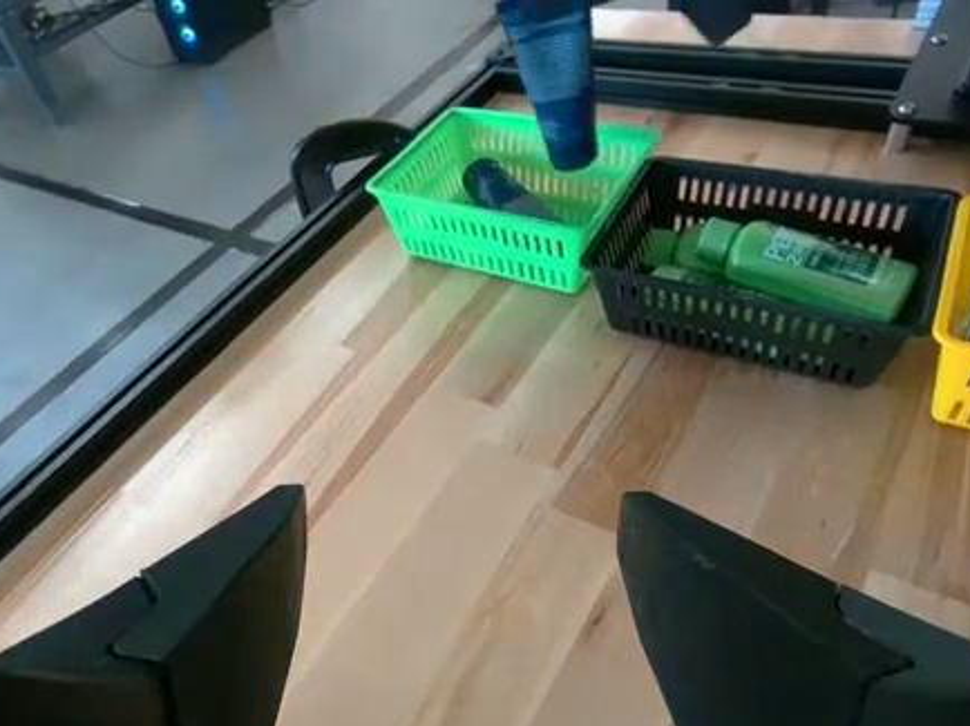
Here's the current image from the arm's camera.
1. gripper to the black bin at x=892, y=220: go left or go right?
right
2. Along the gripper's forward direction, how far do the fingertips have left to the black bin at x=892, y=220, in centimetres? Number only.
29
